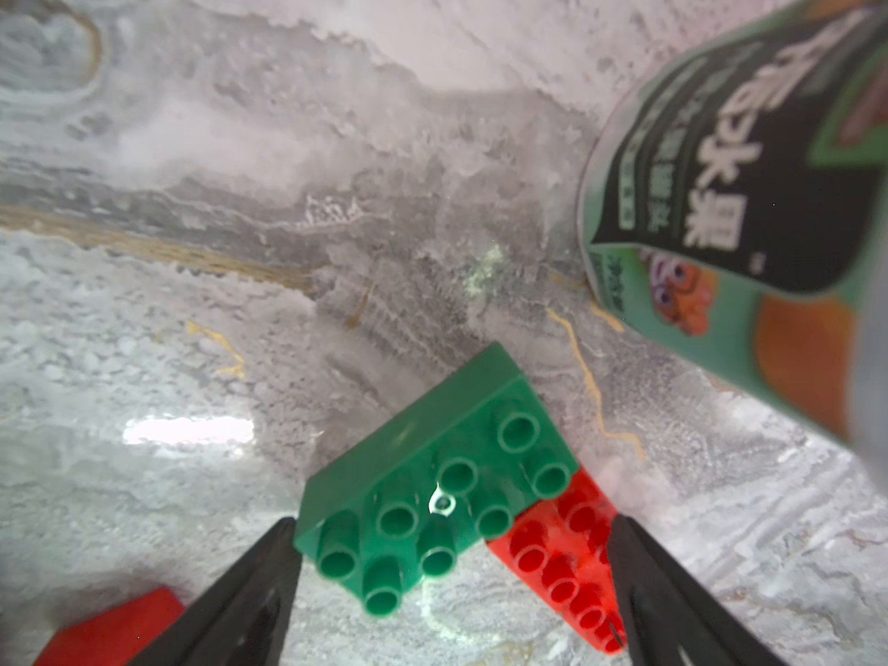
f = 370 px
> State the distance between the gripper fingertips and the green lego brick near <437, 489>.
approx 2 cm
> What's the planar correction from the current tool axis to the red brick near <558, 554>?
Shift 3 cm to the right and 2 cm down.
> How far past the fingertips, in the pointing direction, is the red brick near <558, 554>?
Roughly 1 cm ahead of the tips.
